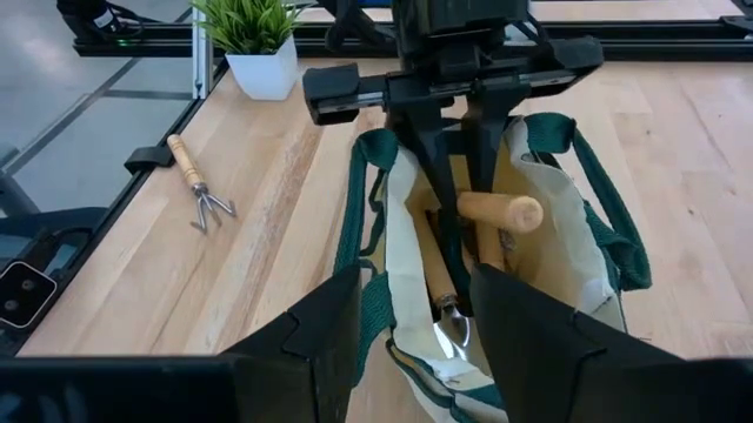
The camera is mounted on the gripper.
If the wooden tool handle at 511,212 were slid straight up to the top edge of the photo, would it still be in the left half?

No.

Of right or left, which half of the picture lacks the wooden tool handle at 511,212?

Left.

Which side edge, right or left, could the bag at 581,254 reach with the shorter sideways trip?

Right.

